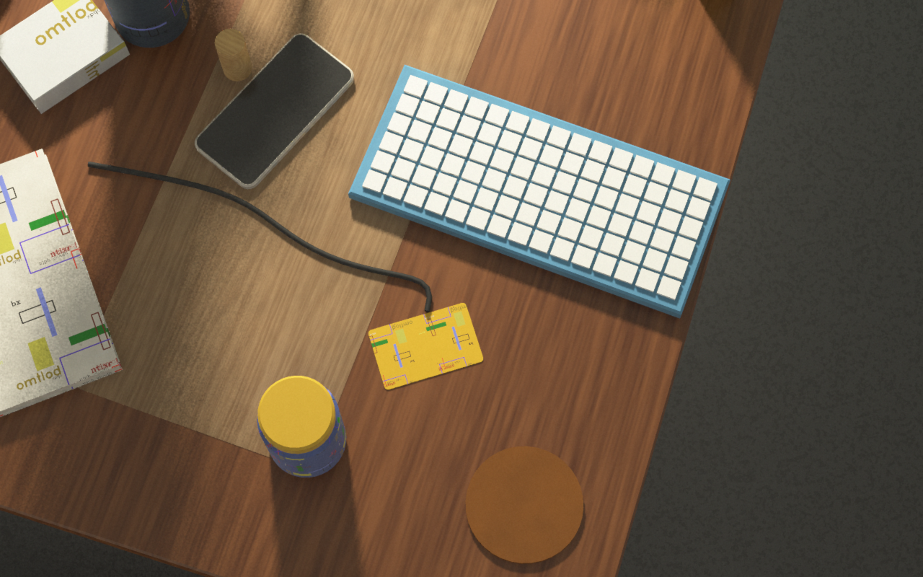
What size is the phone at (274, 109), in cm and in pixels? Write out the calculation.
True span ≈ 14.4 cm
Edges: (219, 169), (329, 51)
Span in the image = sqrt((329 - 219)^2 + (169 - 51)^2) = 161 px
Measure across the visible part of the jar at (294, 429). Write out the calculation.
True span ≈ 6.2 cm
Edges: (265, 444), (338, 408)
Span in the image = sqrt((338 - 265)^2 + (444 - 408)^2) = 81 px
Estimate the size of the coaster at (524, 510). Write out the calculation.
True span ≈ 9.5 cm
Edges: (524, 446), (524, 563)
Span in the image = 563 - 446 = 117 px
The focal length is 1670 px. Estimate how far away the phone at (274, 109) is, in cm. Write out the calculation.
Depth = focal length * true span / span in the image = 1670 * 14.4 / 161 = 149.4 cm
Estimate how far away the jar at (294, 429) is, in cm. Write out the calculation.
Depth = focal length * true span / span in the image = 1670 * 6.2 / 81 = 127.8 cm
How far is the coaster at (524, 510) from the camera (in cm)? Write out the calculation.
Depth = focal length * true span / span in the image = 1670 * 9.5 / 117 = 135.6 cm
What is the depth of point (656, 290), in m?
1.398
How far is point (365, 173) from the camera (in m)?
1.431
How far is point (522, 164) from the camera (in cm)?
143.0
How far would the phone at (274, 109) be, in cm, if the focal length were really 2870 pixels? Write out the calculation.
Depth = focal length * true span / span in the image = 2870 * 14.4 / 161 = 256.7 cm
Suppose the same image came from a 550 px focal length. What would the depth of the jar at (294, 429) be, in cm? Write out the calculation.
Depth = focal length * true span / span in the image = 550 * 6.2 / 81 = 42.1 cm
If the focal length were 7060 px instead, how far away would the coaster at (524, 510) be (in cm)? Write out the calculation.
Depth = focal length * true span / span in the image = 7060 * 9.5 / 117 = 573.2 cm
